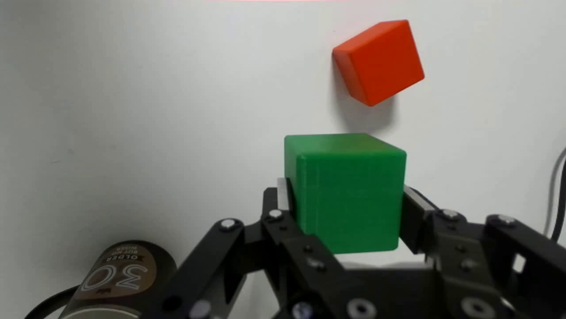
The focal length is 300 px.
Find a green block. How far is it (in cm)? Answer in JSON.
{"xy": [349, 199], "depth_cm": 14.3}
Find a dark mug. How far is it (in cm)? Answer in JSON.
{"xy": [117, 279], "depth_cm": 27.3}
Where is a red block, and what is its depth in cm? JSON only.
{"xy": [385, 61], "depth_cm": 23.6}
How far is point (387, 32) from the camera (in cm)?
22.8
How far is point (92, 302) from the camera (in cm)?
25.0
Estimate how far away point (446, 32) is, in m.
0.28
